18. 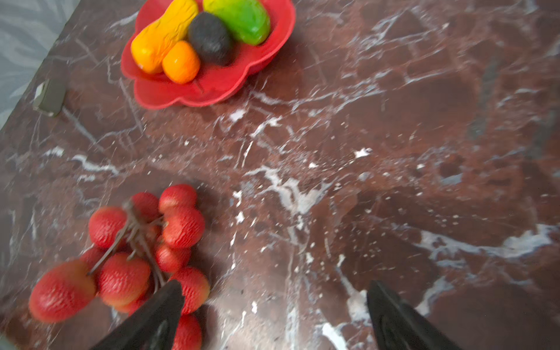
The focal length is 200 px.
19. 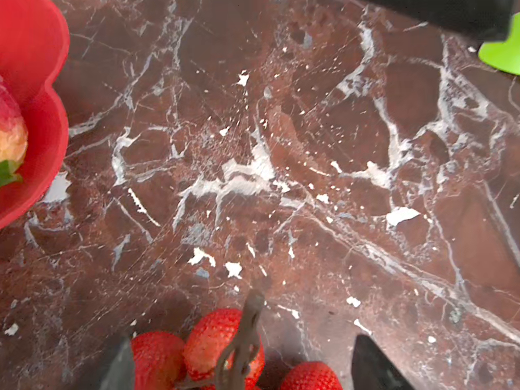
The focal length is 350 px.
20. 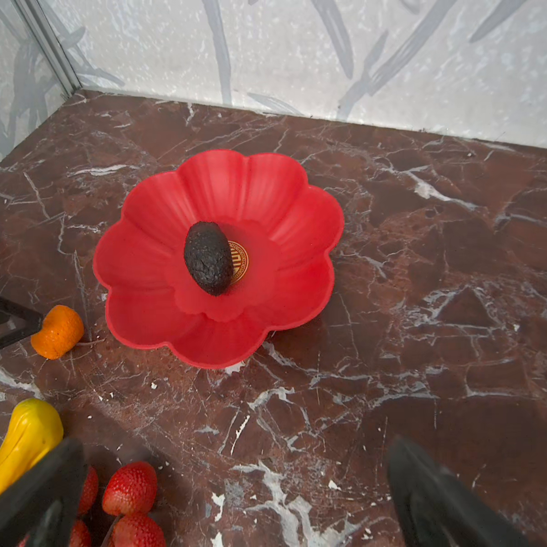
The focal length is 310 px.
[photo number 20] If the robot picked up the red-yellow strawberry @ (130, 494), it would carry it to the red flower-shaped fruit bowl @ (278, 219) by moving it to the right in the frame.
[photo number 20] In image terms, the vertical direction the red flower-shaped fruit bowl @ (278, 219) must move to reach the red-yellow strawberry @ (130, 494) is down.
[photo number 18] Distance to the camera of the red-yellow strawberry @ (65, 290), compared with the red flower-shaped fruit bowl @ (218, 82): closer.
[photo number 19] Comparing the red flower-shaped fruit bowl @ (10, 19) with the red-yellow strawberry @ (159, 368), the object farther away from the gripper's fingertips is the red flower-shaped fruit bowl.
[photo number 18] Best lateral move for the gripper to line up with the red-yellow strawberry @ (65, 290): left.
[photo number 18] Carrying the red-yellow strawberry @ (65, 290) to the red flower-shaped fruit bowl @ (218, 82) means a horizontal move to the right in the frame.
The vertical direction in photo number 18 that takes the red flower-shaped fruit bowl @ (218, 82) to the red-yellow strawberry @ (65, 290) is down.
